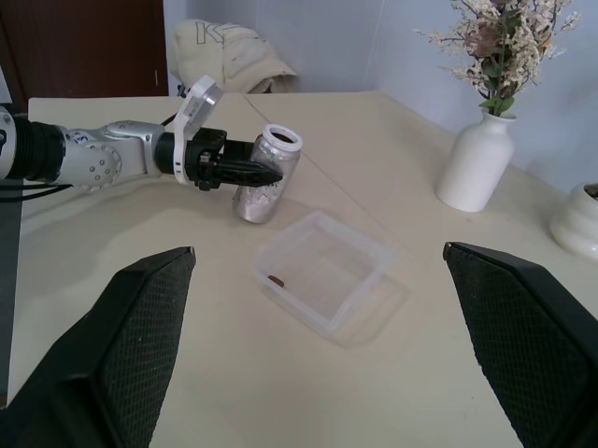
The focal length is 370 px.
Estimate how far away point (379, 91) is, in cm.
100.3
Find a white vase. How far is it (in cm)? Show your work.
Pixel: (482, 151)
Endpoints: (457, 208), (497, 117)
Apparent size = sqrt((497 - 457)**2 + (208 - 117)**2) = 99 px
Physical size ~ 13.9 cm
Depth = focal length * physical size / apparent size = 370 * 13.9 / 99 = 51.9 cm
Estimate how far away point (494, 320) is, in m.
0.079
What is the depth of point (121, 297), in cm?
6.8
